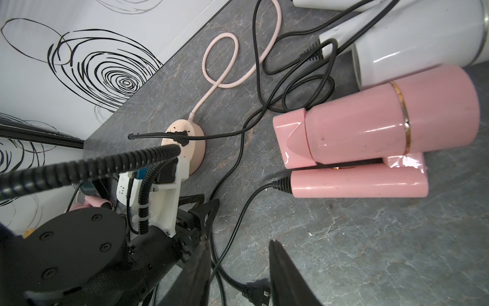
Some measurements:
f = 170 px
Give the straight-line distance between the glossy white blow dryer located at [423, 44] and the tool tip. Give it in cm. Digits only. 21.5
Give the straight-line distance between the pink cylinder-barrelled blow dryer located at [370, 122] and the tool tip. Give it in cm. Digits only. 15.2
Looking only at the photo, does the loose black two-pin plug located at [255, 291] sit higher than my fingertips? no
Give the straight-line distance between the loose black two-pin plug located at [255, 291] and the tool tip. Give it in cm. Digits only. 19.1
